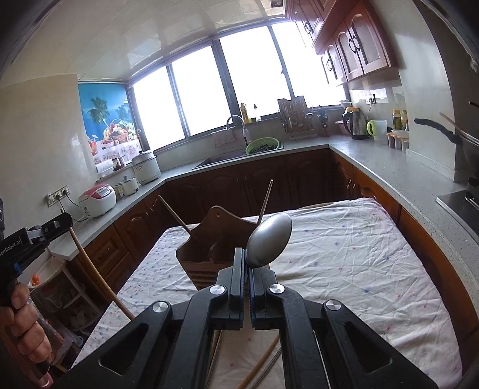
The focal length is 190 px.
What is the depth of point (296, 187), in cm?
140.5
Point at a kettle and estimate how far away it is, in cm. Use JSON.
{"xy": [353, 119], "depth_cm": 112.4}
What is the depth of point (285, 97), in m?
1.73
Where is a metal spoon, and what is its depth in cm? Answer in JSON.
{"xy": [268, 239], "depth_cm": 9.8}
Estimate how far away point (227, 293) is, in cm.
7.9
